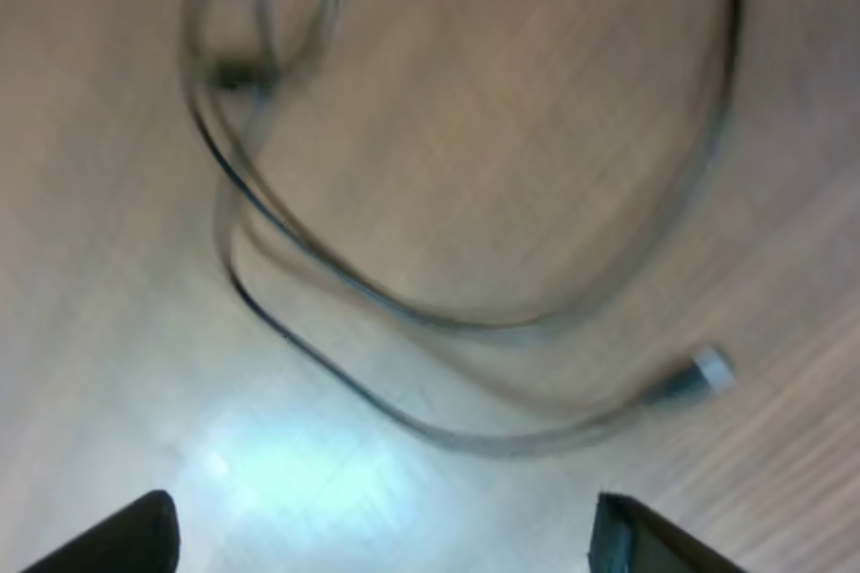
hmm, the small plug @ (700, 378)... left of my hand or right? right
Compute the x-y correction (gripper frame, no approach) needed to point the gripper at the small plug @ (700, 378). 10.3 cm right, 2.8 cm down
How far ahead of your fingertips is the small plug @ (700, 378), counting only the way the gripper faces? 9.3 cm
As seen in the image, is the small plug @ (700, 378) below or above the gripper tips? above
